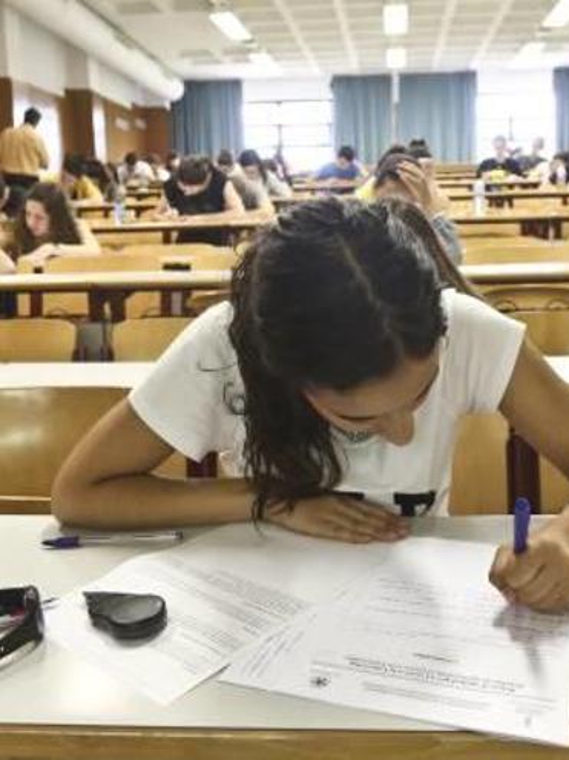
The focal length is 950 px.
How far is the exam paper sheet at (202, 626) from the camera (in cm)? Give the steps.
Edge pixels: (122, 685), (374, 545)
Real size ≈ 31.8 cm
Size in pixels = √((374 - 122)² + (685 - 545)²) = 288 px
Distance from the camera = focal length · real size / size in pixels = 950 · 31.8 / 288 = 104.9 cm
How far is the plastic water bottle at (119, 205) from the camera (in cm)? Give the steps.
Edge pixels: (118, 185), (120, 224)
Real size ≈ 33.6 cm
Size in pixels = √((120 - 118)² + (224 - 185)²) = 39 px
Distance from the camera = focal length · real size / size in pixels = 950 · 33.6 / 39 = 818.5 cm
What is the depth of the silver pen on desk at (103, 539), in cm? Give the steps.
Edge pixels: (40, 541), (183, 538)
Real size ≈ 18.6 cm
Size in pixels = √((183 - 40)² + (541 - 538)²) = 143 px
Distance from the camera = focal length · real size / size in pixels = 950 · 18.6 / 143 = 123.6 cm
